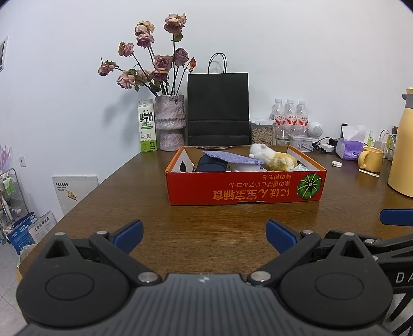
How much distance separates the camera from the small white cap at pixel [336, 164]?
57.9 cm
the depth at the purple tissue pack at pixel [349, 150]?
63.6 cm
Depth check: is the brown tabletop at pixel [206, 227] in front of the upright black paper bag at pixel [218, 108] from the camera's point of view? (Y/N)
Y
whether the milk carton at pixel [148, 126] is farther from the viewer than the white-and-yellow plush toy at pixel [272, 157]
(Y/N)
Y
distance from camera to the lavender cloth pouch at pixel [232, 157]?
47.8 cm
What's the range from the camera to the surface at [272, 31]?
70.2 cm
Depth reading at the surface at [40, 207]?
113.4 cm
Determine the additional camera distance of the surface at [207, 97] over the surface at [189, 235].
45.2 cm
